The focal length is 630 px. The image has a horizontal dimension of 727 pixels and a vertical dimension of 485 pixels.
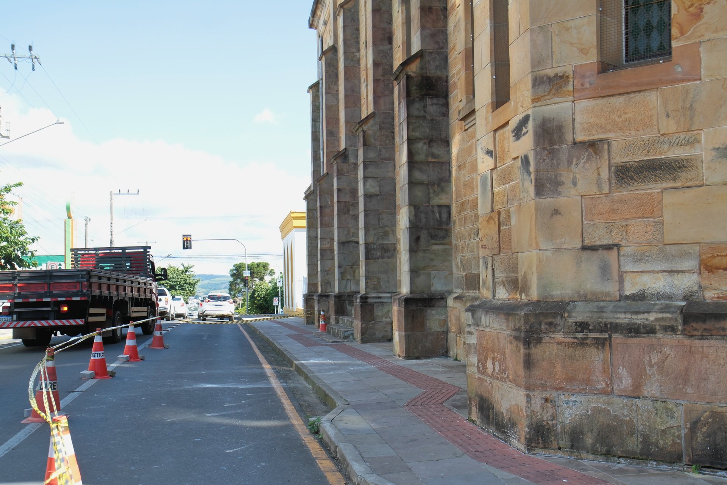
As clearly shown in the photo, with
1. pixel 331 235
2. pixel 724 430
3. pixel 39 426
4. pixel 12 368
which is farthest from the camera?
pixel 331 235

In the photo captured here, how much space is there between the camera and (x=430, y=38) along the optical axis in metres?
12.5

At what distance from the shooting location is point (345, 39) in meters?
20.5

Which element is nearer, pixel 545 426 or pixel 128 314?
pixel 545 426

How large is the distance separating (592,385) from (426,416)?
2.16 m

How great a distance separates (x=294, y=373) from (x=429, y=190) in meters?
4.39

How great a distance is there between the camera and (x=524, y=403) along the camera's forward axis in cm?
555

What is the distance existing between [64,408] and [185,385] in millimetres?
2247

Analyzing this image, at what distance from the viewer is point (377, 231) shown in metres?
16.1

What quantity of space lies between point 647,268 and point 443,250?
719 centimetres

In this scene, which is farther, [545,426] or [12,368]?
[12,368]

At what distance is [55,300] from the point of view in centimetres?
1552

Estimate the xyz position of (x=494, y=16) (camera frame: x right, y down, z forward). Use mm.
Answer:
(1558, -2679, 7516)

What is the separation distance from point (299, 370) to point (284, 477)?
6.46 metres

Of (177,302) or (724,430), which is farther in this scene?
(177,302)

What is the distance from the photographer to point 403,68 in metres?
12.5

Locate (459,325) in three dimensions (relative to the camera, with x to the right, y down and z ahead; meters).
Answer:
(1.77, 1.52, 11.64)

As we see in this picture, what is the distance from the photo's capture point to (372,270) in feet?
52.4

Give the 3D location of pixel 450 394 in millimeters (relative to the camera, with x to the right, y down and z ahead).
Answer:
(1134, 1973, 8227)

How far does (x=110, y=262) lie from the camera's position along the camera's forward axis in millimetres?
23781

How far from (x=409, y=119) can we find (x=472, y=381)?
270 inches

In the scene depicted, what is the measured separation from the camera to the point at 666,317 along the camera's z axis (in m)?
5.14

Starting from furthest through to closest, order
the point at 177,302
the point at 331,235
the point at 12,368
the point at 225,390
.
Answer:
the point at 177,302, the point at 331,235, the point at 12,368, the point at 225,390
